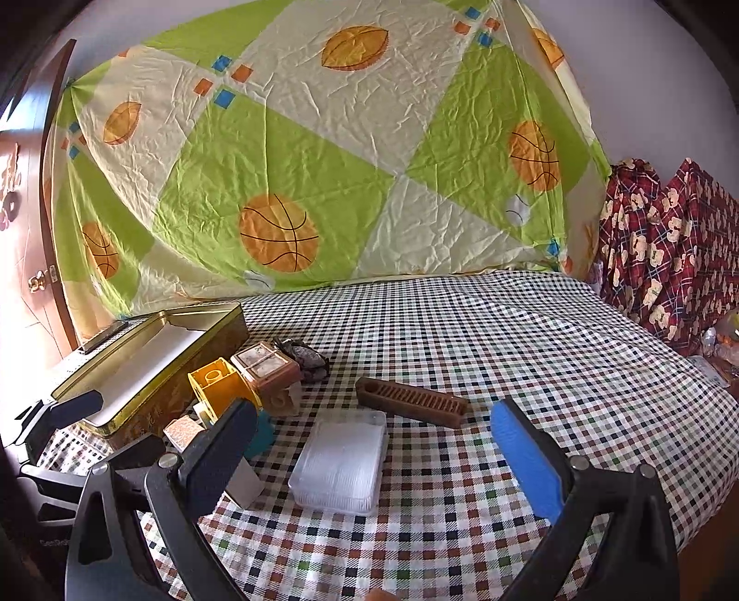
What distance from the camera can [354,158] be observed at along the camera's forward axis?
459 mm

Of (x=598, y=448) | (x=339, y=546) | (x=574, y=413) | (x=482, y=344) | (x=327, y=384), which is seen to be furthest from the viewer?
(x=482, y=344)

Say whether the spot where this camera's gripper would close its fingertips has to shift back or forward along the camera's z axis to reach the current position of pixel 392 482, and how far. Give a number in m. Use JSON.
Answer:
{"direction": "forward", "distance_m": 0.038}

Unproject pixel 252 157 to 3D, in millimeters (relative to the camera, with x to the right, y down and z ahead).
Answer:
(-226, -302, 437)

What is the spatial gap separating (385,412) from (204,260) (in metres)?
0.508

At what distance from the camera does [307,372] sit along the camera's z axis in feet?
0.904

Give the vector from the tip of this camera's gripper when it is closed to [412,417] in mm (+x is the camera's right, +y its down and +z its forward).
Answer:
(31, 45, 94)

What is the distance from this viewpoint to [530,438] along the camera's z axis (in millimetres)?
76

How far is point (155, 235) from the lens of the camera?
1.589ft

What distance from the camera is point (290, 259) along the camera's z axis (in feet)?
1.712

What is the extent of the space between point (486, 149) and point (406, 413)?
51.4 cm

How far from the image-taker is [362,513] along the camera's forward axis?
0.142 m

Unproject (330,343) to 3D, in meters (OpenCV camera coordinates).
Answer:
(-0.054, 0.032, 0.361)

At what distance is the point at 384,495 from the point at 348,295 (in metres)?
0.405

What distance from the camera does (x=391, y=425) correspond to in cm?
22.0

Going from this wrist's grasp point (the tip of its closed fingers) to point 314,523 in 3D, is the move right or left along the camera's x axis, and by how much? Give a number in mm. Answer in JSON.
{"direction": "left", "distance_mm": 37}

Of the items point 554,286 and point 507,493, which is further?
point 554,286

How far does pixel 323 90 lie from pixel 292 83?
0.064 meters

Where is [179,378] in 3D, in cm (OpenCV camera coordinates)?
(-20.4, 6.3, 24.5)

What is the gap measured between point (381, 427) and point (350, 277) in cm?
39.8

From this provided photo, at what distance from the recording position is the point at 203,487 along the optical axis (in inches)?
2.43

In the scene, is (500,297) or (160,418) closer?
(160,418)

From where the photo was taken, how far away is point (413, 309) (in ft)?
1.439

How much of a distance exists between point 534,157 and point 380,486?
2.067ft

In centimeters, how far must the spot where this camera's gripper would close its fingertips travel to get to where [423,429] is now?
10.6

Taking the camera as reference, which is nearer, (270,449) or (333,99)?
(270,449)

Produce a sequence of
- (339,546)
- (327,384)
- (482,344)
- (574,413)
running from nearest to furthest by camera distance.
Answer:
(339,546) < (574,413) < (327,384) < (482,344)
